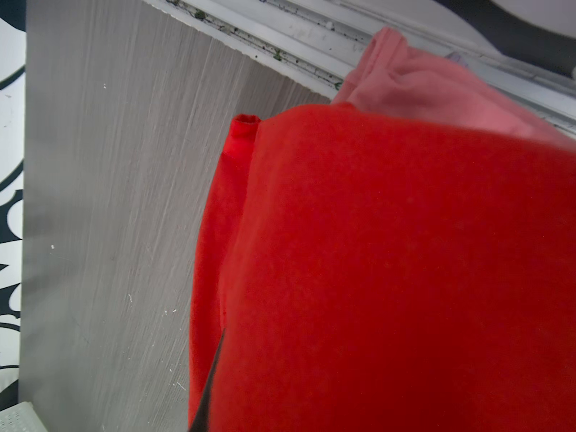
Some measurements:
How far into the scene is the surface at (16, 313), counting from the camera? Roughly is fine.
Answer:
52 cm
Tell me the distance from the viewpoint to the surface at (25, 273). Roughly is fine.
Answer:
51 cm
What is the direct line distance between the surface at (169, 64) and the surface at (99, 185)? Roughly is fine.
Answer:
21 cm
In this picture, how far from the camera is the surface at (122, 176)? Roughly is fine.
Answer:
31 cm
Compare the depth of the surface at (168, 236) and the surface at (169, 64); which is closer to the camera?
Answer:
The surface at (169, 64)
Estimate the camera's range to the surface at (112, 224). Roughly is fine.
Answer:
34 cm
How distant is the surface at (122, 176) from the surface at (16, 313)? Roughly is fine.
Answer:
56 cm
